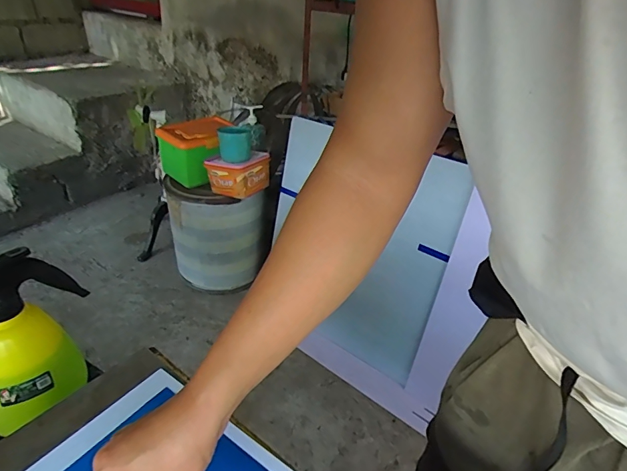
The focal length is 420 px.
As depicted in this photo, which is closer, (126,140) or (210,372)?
(210,372)

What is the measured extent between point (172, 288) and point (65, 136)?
1.14 meters

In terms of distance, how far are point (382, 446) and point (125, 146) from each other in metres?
2.01

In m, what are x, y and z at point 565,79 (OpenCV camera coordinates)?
(0.131, -0.081, 0.217)

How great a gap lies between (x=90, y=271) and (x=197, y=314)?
575 millimetres

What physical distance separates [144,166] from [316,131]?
135.5 cm

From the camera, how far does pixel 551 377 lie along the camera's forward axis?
40.9 cm

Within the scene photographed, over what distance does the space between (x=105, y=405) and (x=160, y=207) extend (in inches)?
62.22

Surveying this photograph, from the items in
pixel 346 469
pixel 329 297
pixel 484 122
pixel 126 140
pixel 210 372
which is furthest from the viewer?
pixel 126 140

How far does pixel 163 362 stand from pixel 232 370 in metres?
0.22

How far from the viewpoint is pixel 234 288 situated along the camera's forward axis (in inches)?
70.06

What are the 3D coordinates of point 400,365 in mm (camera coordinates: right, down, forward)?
(289, 434, 1408)

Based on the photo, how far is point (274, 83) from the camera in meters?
2.13

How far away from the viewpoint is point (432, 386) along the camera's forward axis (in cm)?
129.1

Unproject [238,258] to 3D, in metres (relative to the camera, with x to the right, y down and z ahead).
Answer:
(-0.307, 0.094, 1.715)

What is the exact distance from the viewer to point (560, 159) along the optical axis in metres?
0.24

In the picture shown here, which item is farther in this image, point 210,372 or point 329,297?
point 329,297

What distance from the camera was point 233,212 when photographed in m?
1.58

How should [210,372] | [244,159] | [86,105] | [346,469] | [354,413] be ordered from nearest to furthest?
[210,372] → [346,469] → [354,413] → [244,159] → [86,105]

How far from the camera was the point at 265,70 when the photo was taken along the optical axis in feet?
6.85

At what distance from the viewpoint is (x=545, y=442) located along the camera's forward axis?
1.376 ft

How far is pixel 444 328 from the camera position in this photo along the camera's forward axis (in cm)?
127.6
